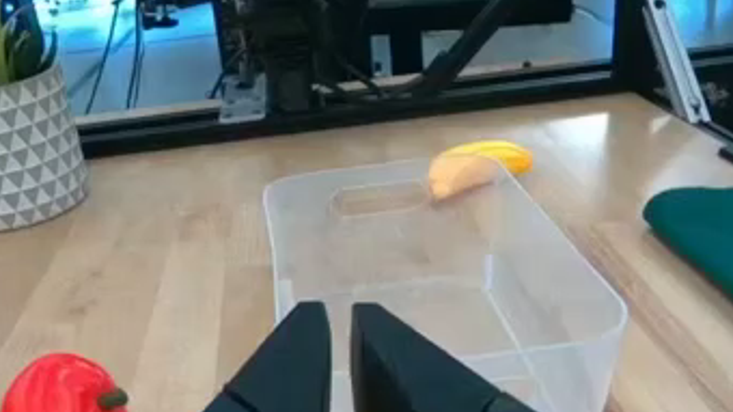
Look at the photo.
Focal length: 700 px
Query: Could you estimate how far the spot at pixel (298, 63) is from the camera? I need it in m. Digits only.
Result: 0.721
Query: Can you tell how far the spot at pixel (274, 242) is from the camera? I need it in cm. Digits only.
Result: 37.8
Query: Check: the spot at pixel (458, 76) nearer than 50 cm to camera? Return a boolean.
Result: False
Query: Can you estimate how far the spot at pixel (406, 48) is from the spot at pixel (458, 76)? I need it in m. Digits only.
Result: 0.333
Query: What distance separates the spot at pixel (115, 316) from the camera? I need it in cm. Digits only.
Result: 43.5
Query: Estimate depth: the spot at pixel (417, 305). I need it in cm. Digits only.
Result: 42.5
